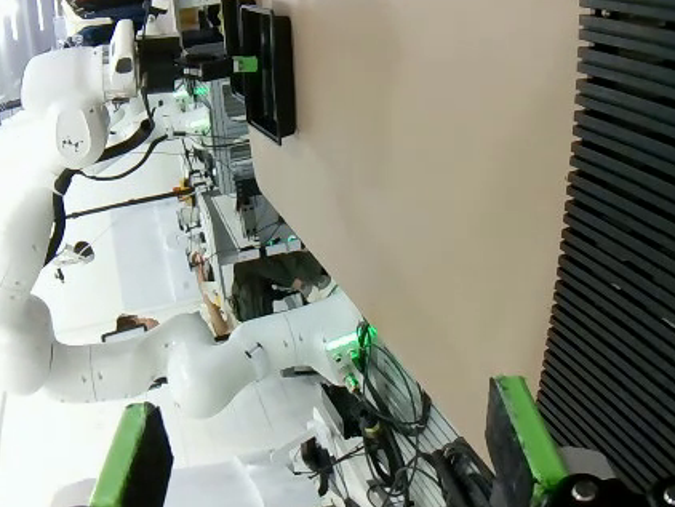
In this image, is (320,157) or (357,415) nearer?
(320,157)

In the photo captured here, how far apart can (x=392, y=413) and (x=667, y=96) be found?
3.077 ft

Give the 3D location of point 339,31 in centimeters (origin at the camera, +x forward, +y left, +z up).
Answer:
(56.9, -0.2, 23.0)

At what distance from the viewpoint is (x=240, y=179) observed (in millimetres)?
2708

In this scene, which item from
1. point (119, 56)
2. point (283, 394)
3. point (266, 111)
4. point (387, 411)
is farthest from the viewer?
point (283, 394)

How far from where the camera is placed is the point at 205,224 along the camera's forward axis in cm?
268.5

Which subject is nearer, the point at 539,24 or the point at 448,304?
the point at 539,24

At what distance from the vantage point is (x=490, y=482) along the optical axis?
748 millimetres

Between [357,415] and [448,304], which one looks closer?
[448,304]

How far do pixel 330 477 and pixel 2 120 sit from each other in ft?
12.639

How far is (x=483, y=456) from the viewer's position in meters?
0.483

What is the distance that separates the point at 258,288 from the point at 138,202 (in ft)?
2.941

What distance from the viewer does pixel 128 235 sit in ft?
8.746

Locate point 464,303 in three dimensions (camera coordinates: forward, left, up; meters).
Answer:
(0.455, -0.102, -0.040)

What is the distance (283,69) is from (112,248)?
2.241 m

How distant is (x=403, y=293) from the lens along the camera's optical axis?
0.567 m

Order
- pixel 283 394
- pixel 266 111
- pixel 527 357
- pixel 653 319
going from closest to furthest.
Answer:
pixel 653 319
pixel 527 357
pixel 266 111
pixel 283 394

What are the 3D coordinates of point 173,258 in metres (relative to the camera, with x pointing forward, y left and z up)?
(2.716, 0.790, -0.024)

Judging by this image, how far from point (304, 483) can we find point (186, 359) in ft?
1.666

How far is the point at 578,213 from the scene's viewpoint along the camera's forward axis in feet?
0.905

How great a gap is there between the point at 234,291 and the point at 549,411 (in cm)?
297.2

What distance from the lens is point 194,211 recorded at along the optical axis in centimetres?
275.4

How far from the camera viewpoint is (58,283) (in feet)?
8.966
